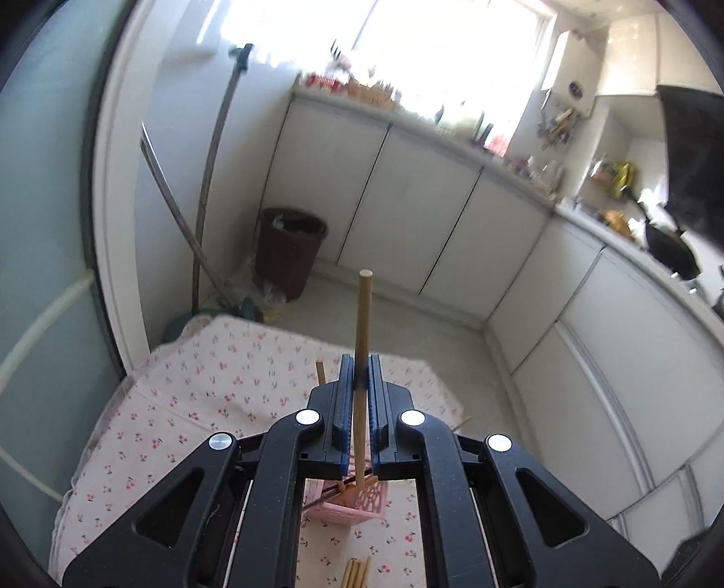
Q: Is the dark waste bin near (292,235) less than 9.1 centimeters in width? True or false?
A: False.
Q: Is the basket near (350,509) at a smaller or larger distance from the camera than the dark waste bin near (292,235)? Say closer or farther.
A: Closer.
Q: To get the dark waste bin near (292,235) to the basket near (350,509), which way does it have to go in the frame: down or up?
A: Down.
